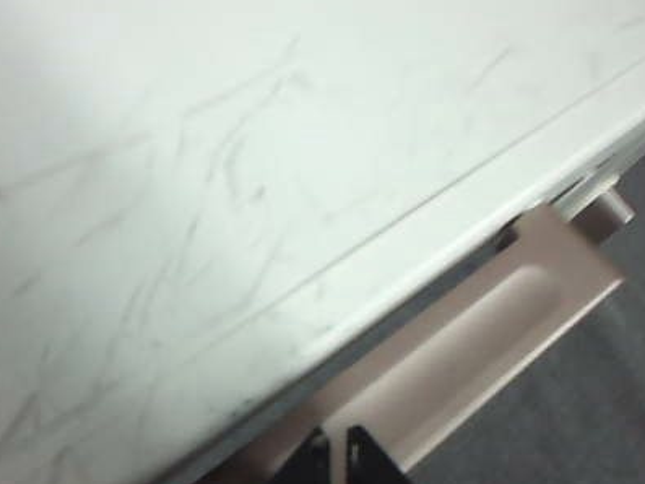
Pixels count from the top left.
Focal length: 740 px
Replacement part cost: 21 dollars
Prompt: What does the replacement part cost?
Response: 21 dollars

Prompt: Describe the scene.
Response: A pale surface with thin grey streaks fills the upper left of a blurry, tilted view. Along its edge is a beige-brown piece with a long recess, which looks like a pulled-out drawer or a handle. Dark gripper tips show at the bottom, and the area at the lower right is dark grey.

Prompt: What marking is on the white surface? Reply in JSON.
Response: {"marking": "thin grey streaks"}

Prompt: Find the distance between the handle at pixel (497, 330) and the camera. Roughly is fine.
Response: 16 cm.

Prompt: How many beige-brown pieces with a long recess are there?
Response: Just one

